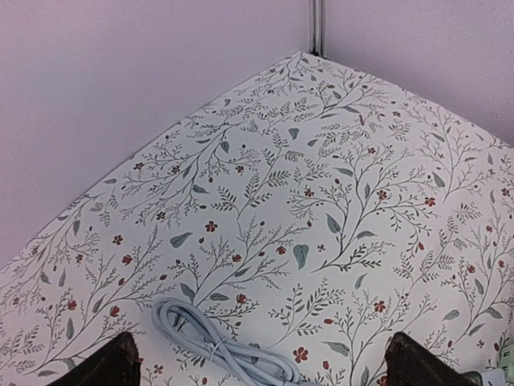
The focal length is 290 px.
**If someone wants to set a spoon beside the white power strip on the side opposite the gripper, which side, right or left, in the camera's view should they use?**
right

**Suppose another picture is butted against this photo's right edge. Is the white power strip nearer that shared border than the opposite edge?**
yes

